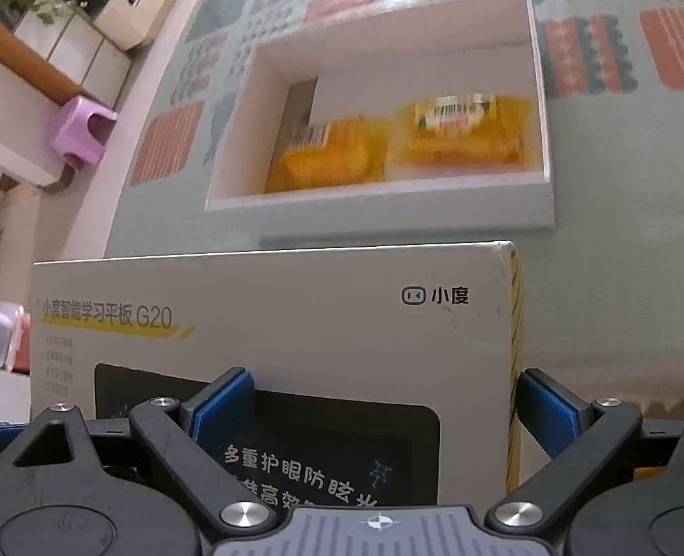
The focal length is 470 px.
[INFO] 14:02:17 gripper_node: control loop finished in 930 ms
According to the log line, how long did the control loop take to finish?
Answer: The control loop took 930 ms to finish.
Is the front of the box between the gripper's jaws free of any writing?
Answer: No, it has writing
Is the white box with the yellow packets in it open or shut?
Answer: It is open
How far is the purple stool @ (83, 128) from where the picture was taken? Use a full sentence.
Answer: From the lens, the purple stool @ (83, 128) is about 200.5 centimetres away.
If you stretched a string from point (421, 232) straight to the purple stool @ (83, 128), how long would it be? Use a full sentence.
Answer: The distance separating point (421, 232) and the purple stool @ (83, 128) is roughly 228.0 centimetres.
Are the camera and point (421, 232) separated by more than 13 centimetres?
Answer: Yes.
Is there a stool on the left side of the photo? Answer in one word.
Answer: Yes
